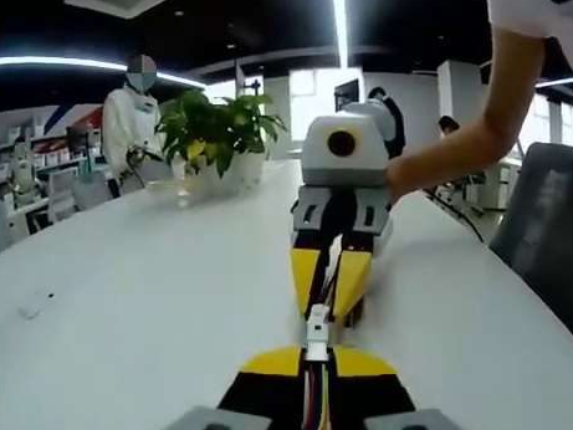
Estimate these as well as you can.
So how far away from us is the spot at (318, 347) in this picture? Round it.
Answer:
Roughly 11 cm
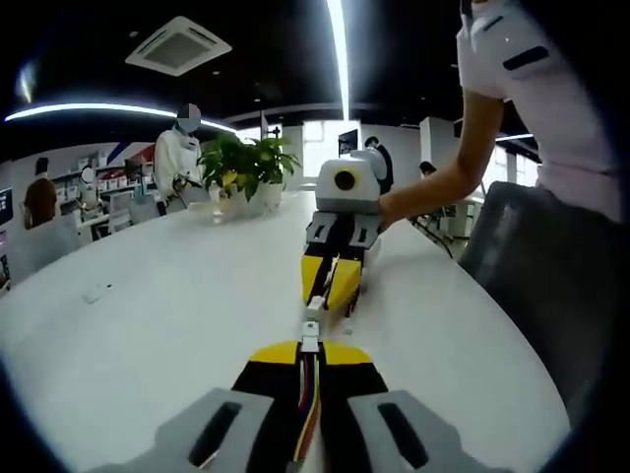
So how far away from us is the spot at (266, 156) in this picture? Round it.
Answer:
Roughly 63 cm
